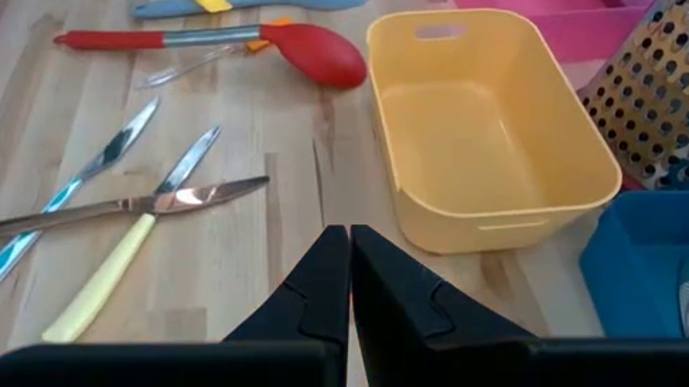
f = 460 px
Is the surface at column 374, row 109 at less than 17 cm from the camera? No.
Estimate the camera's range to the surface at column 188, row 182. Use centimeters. Approximately 37.5 cm.
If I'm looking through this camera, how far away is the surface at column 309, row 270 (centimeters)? Approximately 8.0 cm.
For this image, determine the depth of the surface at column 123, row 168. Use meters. Approximately 0.378 m.
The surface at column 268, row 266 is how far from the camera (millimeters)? Approximately 339 mm.
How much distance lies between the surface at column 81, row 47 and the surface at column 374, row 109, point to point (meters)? Approximately 0.315 m.
